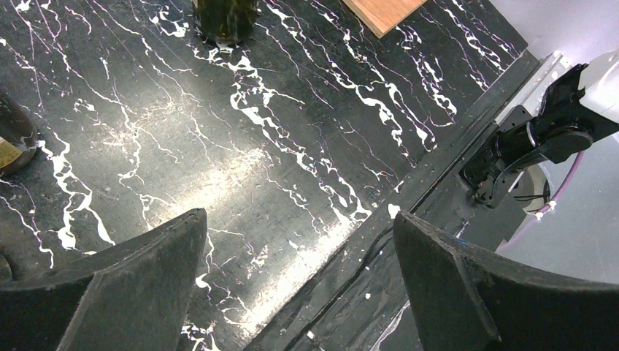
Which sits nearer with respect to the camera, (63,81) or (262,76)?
(63,81)

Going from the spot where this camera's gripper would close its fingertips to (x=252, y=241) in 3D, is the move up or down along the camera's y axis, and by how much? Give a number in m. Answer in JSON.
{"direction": "down", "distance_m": 0.048}

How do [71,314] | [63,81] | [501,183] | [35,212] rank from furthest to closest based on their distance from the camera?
[501,183] > [63,81] > [35,212] > [71,314]

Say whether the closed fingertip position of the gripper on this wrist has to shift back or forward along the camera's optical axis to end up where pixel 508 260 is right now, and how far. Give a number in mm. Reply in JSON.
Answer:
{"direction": "back", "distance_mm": 62}

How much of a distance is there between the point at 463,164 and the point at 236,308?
1.194ft

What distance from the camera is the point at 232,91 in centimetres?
37.3

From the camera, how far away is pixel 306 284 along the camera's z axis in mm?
339

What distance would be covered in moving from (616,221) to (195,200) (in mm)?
663

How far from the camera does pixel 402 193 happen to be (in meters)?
0.41

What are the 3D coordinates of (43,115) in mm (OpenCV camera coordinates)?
(-254, -61, 303)

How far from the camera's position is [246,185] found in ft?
1.14

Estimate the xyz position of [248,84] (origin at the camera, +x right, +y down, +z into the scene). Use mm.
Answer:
(-67, -114, 382)

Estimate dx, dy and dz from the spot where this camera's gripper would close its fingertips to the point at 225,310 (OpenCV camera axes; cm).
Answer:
(-7.4, 11.0, 15.6)

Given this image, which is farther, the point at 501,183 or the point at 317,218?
the point at 501,183

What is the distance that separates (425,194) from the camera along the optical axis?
422mm

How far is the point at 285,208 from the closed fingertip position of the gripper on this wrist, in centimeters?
20.5

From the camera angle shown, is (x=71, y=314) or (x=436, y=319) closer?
(x=71, y=314)

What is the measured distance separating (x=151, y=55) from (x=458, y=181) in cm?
42.6

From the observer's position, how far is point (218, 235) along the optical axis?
1.060ft

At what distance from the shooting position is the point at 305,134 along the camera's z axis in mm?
387

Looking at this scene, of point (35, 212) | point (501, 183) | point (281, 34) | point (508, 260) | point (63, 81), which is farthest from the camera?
point (501, 183)

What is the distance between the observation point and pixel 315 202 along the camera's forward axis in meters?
0.37

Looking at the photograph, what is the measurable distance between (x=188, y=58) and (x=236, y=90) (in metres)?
0.07

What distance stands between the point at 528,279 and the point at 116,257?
0.10 m

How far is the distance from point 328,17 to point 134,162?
0.33 m

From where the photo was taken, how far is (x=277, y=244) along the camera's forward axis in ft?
1.11

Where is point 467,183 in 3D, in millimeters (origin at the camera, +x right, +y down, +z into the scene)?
(234, 6, 448)
